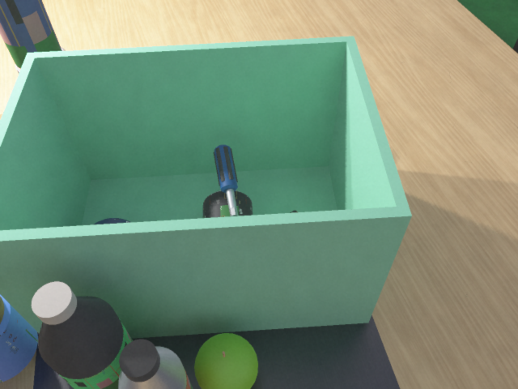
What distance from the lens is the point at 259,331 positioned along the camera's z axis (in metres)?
0.56

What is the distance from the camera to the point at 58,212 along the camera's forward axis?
1.906ft

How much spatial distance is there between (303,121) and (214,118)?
12.2 centimetres

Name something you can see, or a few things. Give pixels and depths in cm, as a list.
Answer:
- screwdriver (227,175): 58.7 cm

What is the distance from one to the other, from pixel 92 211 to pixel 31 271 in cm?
25.3

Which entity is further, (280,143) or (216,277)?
(280,143)

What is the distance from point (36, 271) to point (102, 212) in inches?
9.85

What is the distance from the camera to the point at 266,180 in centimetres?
70.2

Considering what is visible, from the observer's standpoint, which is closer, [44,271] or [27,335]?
[44,271]

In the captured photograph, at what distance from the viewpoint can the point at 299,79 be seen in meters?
0.58

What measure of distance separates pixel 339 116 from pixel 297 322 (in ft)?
0.87

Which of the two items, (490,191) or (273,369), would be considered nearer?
(273,369)

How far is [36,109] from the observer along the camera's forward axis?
1.760ft

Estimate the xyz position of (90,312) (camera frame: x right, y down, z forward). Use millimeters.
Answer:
(-140, 98, 391)

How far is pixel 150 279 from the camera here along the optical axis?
450 mm

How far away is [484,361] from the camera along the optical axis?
53.7 centimetres

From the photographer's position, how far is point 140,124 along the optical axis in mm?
628

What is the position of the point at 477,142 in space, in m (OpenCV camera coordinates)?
(0.347, -0.083, 0.750)
